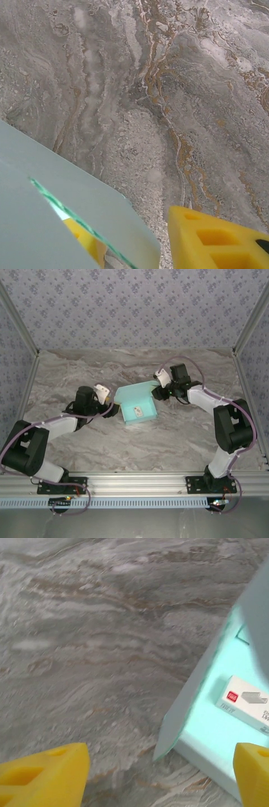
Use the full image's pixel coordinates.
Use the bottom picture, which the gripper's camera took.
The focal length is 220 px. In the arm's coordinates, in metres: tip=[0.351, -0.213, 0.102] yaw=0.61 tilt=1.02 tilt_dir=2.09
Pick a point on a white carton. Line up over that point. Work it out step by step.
White carton: at (252, 703)
Spot straight below the gripper: (145, 780)
Error right in the image ~ 0.089 m
Error up in the image ~ 0.060 m
Image right, in the arm's axes = (cos(yaw), sin(yaw)) = (cos(0.61), sin(0.61)) = (0.820, 0.573)
Image up, in the arm's axes = (-sin(yaw), cos(yaw)) = (-0.573, 0.820)
Move = error right * image right + error up * image up = 0.089 * (0.820, 0.573) + 0.060 * (-0.573, 0.820) = (0.039, 0.100) m
New position = tip + move = (0.351, -0.213) + (0.039, 0.100) = (0.390, -0.113) m
Length of the move = sqrt(0.039**2 + 0.100**2) = 0.107 m
Lined up before moving (within 0.02 m)? 0.107 >= 0.02, so no
